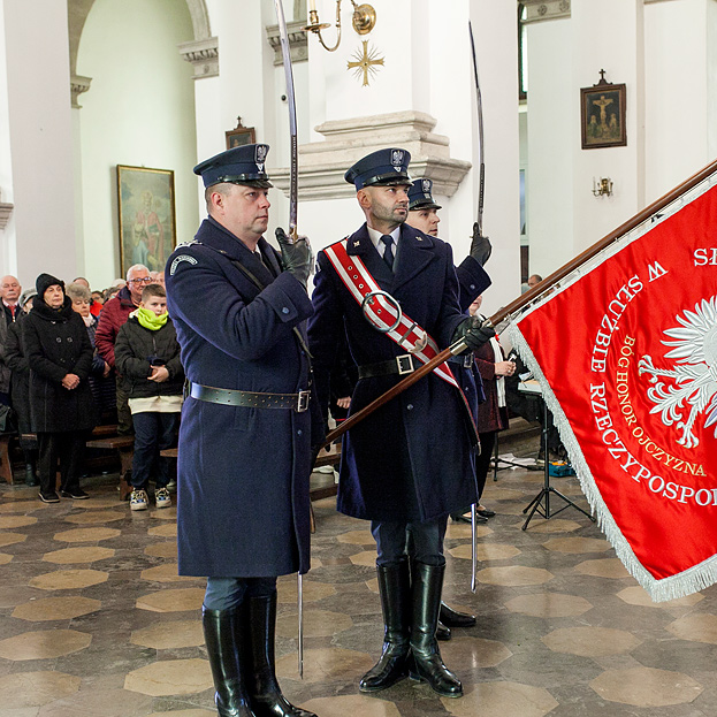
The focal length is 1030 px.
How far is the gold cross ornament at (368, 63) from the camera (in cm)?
675.4
